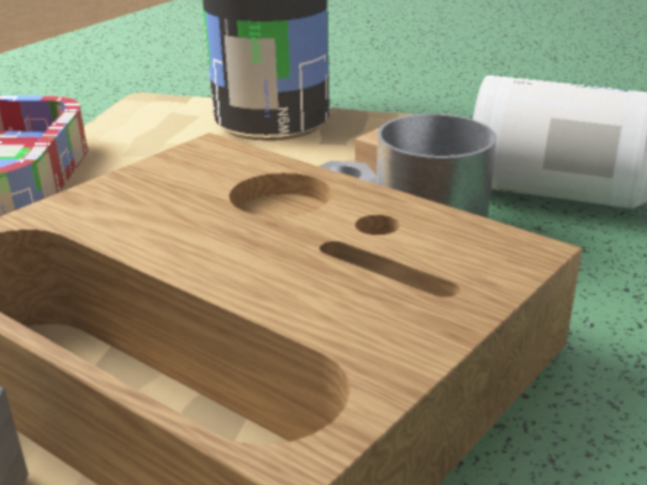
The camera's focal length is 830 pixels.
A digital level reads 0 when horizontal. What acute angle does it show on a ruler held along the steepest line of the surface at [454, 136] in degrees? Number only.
90
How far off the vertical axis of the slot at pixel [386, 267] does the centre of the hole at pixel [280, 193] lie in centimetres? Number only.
7.3
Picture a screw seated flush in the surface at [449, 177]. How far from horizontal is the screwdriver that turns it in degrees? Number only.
0
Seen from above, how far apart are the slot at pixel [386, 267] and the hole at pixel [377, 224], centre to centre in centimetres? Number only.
3.3
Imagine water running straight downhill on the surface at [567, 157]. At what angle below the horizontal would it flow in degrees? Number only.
83
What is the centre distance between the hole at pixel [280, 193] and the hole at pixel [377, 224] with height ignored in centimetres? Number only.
4.8
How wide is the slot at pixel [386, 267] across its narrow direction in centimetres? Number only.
1.1
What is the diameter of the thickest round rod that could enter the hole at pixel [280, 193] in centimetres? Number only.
4.2
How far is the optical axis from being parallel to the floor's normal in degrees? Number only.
61
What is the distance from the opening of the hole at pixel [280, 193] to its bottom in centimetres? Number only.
1.0
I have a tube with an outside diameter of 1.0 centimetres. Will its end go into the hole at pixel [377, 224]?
Yes
